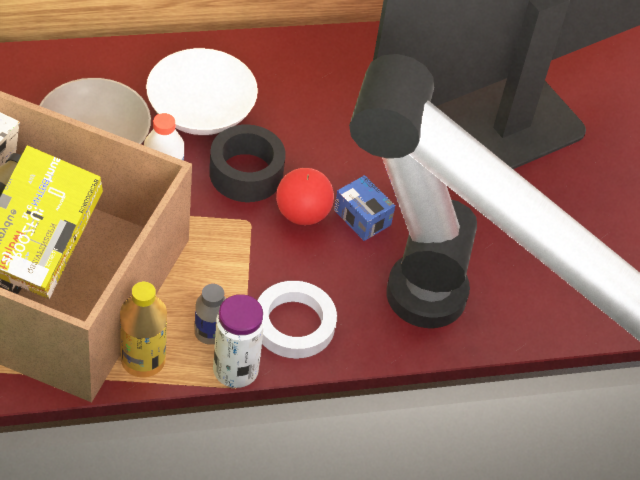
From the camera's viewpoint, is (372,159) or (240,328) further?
(372,159)

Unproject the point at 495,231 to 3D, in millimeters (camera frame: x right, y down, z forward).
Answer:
(260, -13, 2204)

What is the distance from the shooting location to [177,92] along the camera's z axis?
2.30 meters

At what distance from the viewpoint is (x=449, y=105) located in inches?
92.01

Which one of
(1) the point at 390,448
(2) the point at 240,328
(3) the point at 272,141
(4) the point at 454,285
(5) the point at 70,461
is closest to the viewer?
(5) the point at 70,461

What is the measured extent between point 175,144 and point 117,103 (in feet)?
0.75

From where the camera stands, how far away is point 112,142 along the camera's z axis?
202.1 cm

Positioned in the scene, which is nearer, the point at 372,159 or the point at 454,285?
the point at 454,285

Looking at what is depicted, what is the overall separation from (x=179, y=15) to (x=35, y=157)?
1.832 ft

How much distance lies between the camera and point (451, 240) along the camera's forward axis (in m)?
1.98

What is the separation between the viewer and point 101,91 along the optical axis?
7.431 ft

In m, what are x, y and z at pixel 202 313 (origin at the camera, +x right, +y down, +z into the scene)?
(-0.157, 0.098, 1.984)

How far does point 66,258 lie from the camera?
1.95 m

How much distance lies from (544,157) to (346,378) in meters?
0.53

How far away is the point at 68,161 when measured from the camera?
2.09m

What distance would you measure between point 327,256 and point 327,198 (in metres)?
0.08

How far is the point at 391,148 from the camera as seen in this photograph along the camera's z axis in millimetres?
1827
